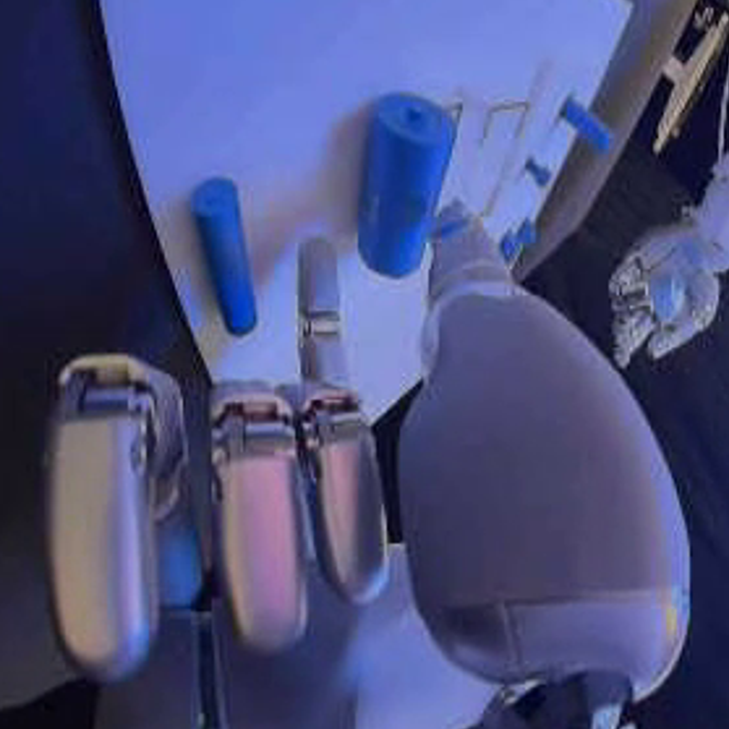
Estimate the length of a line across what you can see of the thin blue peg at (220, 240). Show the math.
Actual size ≈ 4.9 cm
Opposite edges: (210, 178), (236, 336)
Apparent size = √((236 − 210)² + (336 − 178)²) = 160 px
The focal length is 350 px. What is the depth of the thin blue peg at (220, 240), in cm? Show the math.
Depth = focal length × actual size / apparent size = 350 × 4.9 / 160 = 10.7 cm
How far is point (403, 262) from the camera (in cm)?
15.4
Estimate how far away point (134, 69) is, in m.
0.061
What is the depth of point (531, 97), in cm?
19.9
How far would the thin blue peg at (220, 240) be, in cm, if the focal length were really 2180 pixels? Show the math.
Depth = focal length × actual size / apparent size = 2180 × 4.9 / 160 = 66.8 cm
